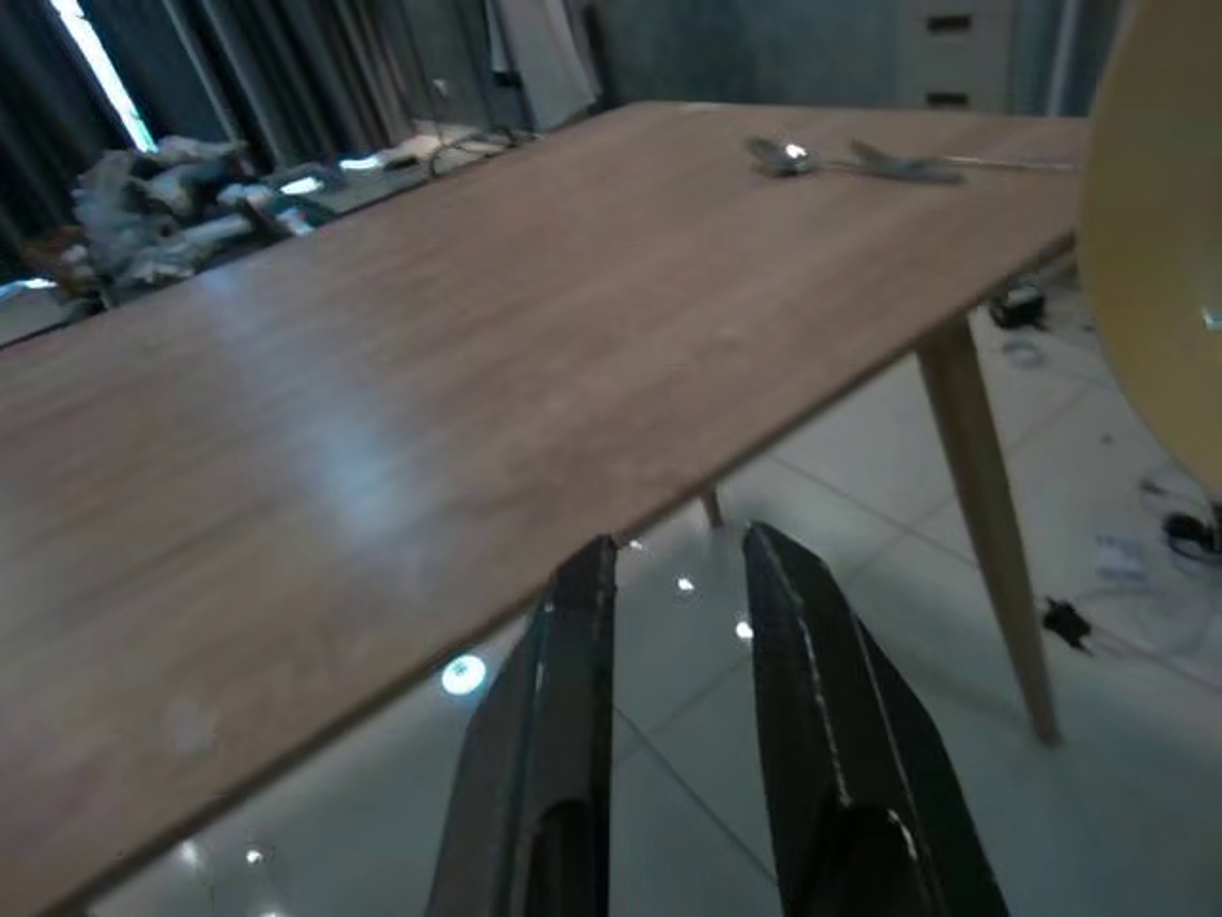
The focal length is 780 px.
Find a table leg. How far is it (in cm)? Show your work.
Location: (984, 516)
Edge pixels: (971, 541), (1020, 527)
Apparent size = sqrt((1020 - 971)^2 + (541 - 527)^2) = 51 px
True size ≈ 4.2 cm
Depth = focal length * true size / apparent size = 780 * 4.2 / 51 = 64.2 cm
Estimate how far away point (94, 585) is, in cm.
35.6
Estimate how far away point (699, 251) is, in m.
0.499
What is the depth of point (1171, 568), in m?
0.993
